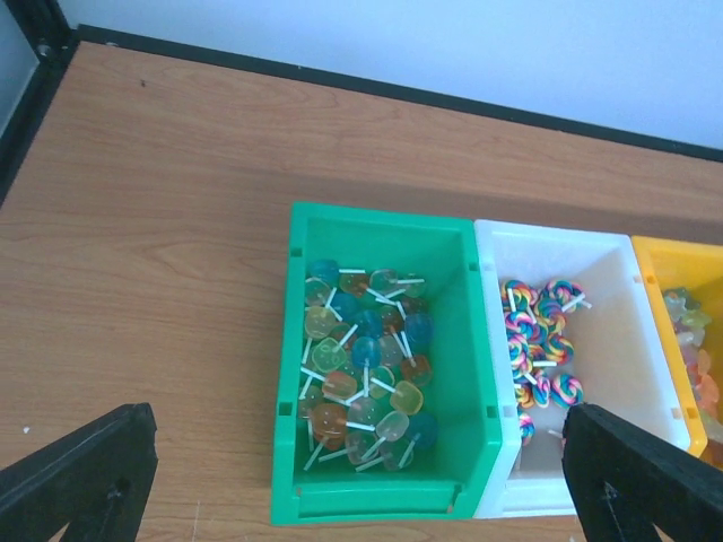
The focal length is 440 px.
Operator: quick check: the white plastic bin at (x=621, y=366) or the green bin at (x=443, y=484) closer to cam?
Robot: That would be the green bin.
